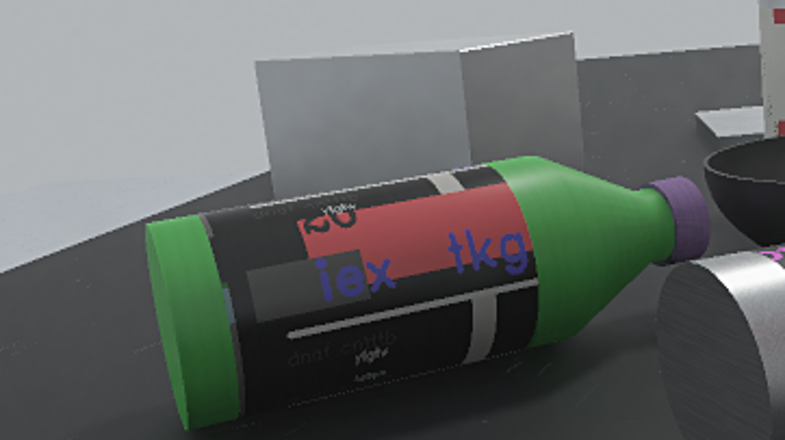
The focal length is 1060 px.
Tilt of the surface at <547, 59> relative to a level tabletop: 90°
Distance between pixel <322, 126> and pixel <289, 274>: 32 centimetres
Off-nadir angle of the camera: 78°
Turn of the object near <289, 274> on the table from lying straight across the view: 18°
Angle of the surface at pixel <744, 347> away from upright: 1°
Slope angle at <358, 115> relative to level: 90°
